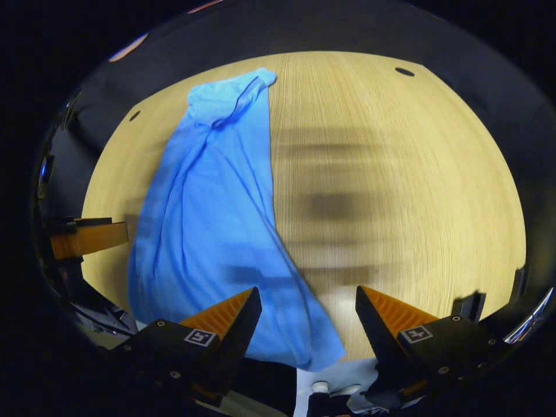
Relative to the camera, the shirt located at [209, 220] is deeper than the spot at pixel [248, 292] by 7.5 cm.
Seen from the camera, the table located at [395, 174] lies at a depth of 18.6 cm.
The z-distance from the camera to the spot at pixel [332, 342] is 14.1 cm.
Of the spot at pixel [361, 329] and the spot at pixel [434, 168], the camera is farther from the spot at pixel [434, 168].
